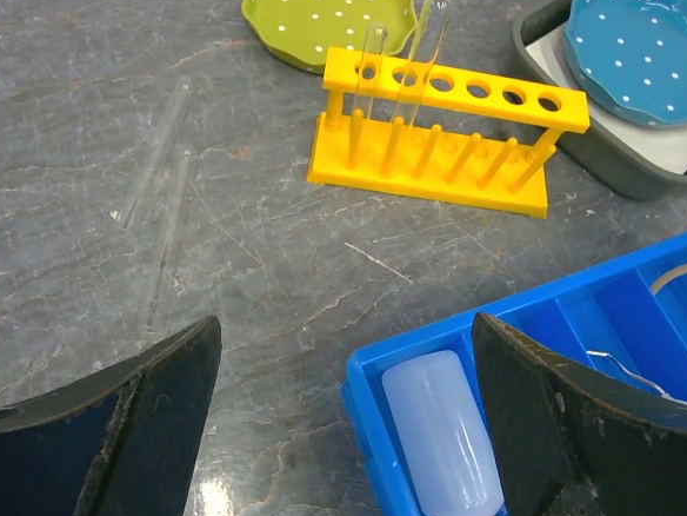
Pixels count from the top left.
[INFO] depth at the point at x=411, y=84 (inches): 15.5
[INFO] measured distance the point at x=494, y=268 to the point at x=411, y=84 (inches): 7.1
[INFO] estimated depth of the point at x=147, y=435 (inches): 3.8
